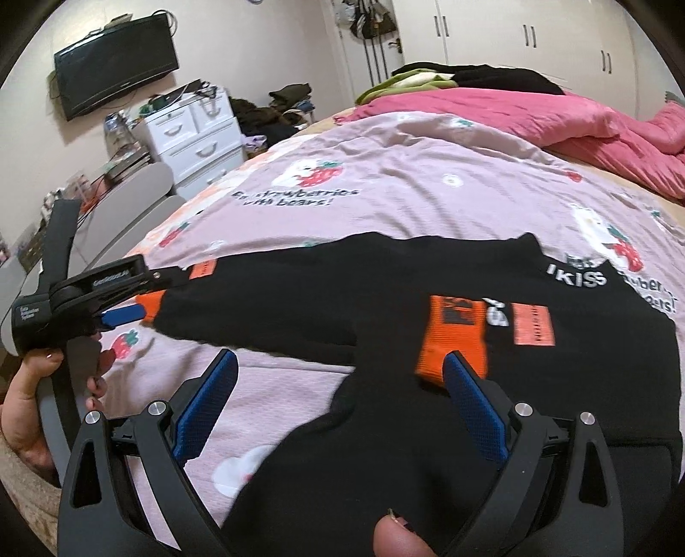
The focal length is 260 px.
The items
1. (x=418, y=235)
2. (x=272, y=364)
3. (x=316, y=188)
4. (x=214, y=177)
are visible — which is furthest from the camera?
(x=214, y=177)

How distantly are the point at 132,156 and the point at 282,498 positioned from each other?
1463 mm

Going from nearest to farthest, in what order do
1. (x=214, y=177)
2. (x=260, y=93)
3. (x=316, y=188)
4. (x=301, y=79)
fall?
1. (x=316, y=188)
2. (x=214, y=177)
3. (x=260, y=93)
4. (x=301, y=79)

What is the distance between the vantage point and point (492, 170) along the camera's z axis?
40.0 cm

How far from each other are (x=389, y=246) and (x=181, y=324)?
0.261 m

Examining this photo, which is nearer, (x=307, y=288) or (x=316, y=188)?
(x=307, y=288)

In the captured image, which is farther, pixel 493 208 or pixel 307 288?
pixel 493 208

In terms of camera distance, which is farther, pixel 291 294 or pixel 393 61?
pixel 393 61

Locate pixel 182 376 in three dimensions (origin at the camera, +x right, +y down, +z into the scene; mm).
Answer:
(-160, 96, 218)

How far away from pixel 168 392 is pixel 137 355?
10.0cm

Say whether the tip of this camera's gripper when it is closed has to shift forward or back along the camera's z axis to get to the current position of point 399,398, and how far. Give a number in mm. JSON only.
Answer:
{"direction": "forward", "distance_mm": 44}

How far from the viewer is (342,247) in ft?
0.973

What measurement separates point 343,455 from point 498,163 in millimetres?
539

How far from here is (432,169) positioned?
0.424m

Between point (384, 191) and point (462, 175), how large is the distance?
15.3 cm

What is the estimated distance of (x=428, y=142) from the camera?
1.595ft

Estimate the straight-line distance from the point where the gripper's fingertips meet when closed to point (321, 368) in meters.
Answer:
0.096

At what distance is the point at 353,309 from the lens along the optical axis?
23.9cm

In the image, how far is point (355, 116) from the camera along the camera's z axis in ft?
2.903

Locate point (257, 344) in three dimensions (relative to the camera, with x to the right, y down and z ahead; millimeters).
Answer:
(-79, 60, 237)

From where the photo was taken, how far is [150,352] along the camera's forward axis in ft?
0.827

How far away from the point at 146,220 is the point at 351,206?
112.9 cm

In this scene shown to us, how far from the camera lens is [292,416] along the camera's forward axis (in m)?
0.187

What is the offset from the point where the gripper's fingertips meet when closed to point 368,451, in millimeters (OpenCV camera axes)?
(17, 75, 17)

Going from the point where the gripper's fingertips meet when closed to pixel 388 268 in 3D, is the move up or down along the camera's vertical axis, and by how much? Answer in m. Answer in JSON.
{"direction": "up", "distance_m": 0.050}

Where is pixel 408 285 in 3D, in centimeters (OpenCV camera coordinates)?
(6.5, 0.4, 24.7)

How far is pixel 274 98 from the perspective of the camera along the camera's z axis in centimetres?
177.5
